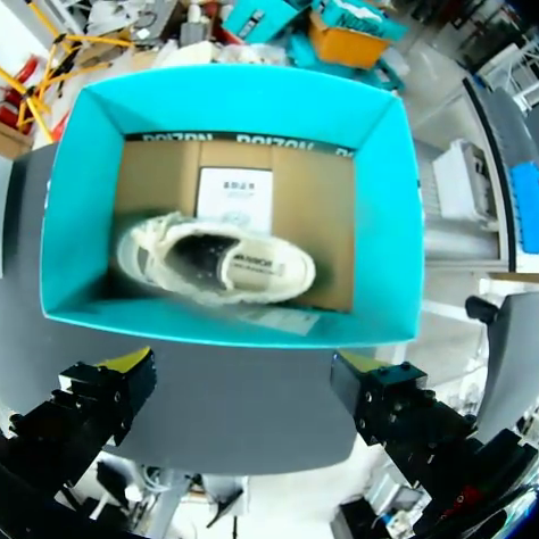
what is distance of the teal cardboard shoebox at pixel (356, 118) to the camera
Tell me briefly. Depth: 25.0 centimeters.
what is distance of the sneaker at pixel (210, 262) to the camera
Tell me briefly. Depth: 26.9 centimeters.
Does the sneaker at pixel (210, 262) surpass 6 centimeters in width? yep
